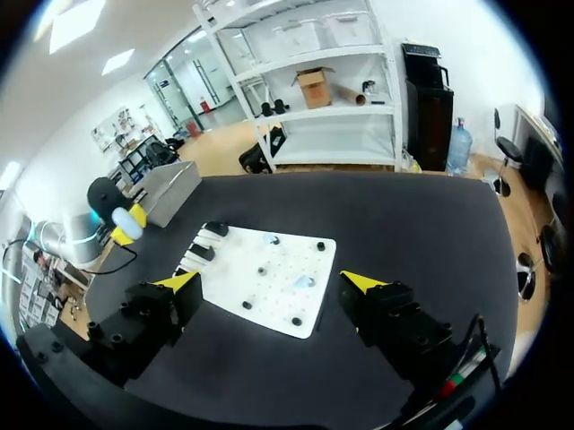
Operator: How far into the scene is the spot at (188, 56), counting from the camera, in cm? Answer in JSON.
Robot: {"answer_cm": 266.5}
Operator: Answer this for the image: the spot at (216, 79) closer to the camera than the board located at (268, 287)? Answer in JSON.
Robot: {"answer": false}
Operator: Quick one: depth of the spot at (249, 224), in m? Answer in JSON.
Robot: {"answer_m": 0.385}
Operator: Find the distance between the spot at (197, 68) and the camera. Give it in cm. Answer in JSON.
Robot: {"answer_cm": 283.8}
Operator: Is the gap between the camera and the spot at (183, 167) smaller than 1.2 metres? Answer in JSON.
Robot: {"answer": true}
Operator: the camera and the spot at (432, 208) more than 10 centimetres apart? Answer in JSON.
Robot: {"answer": true}
